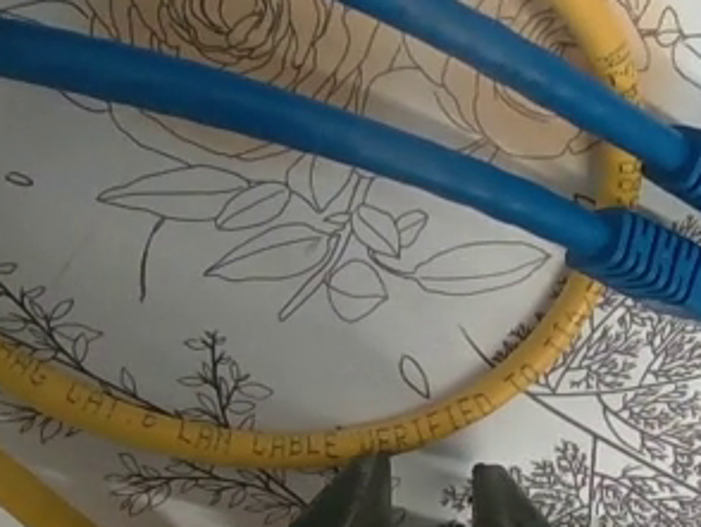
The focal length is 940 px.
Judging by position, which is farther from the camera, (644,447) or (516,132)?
(644,447)

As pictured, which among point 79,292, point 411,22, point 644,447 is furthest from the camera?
point 644,447

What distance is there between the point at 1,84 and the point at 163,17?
22mm

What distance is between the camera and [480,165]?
12.4cm

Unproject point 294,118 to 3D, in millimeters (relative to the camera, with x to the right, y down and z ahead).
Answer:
(-6, -17, 114)

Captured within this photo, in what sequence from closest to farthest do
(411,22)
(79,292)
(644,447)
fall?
(411,22), (79,292), (644,447)

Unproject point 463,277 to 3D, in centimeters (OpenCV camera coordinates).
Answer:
(1.7, 0.2, 14.0)

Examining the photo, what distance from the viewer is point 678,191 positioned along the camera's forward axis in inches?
5.03

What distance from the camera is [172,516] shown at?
15.2 cm

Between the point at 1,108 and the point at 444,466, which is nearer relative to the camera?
the point at 1,108

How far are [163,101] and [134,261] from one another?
0.029 m

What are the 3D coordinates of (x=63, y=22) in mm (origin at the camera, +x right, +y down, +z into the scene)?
(-34, -29, 120)

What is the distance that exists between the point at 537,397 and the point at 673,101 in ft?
0.166

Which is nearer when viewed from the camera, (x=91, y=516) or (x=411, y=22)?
(x=411, y=22)

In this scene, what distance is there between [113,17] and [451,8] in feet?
0.136

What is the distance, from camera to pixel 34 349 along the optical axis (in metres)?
0.137

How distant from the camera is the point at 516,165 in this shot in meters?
0.133

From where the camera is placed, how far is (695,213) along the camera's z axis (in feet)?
0.455

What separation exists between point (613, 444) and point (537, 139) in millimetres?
57

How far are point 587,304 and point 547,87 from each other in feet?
0.133

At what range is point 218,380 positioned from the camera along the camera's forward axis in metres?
0.142

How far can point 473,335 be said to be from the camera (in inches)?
5.66

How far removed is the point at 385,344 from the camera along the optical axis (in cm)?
14.3
